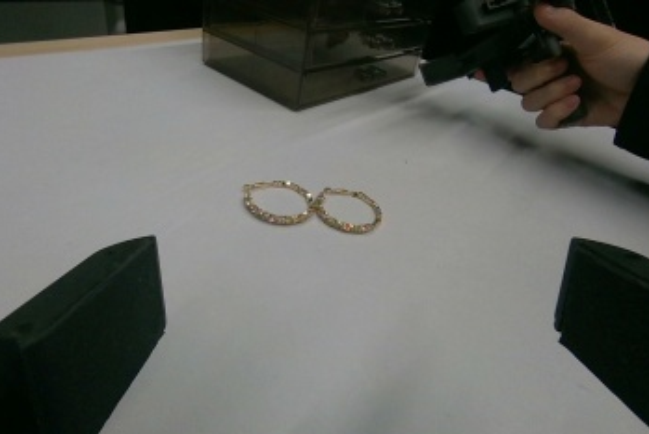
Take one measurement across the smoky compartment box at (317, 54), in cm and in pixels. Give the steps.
True size ≈ 24.9 cm
Edge pixels: (203, 54), (419, 54)
Apparent size = 419 - 203 = 216 px
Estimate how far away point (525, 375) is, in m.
0.19
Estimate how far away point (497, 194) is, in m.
0.32
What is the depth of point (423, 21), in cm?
45.3
